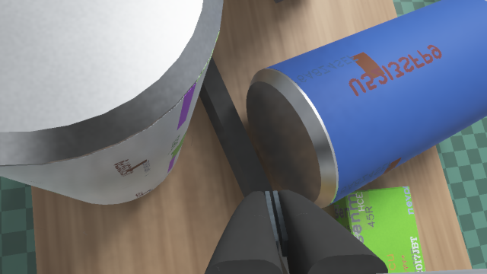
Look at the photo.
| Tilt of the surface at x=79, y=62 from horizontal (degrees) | 0 |
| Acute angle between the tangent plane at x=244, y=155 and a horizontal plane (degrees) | 0 |
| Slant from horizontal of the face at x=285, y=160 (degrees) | 90 |
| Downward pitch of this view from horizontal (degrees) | 71 |
